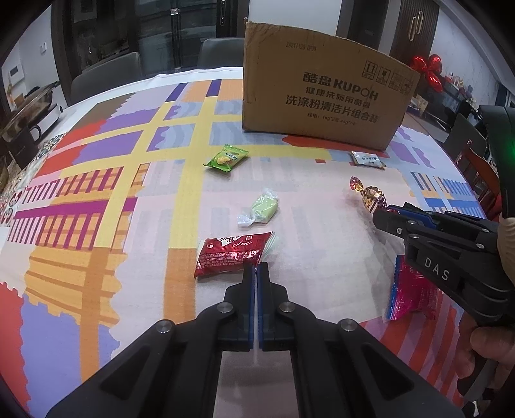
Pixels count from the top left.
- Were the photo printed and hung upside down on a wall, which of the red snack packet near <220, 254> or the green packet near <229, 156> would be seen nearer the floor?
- The green packet.
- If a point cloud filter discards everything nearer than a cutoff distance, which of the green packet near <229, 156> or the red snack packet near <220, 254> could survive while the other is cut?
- The green packet.
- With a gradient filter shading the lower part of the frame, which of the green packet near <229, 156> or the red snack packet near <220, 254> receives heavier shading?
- The red snack packet.
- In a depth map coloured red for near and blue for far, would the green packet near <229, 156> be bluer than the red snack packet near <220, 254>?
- Yes.
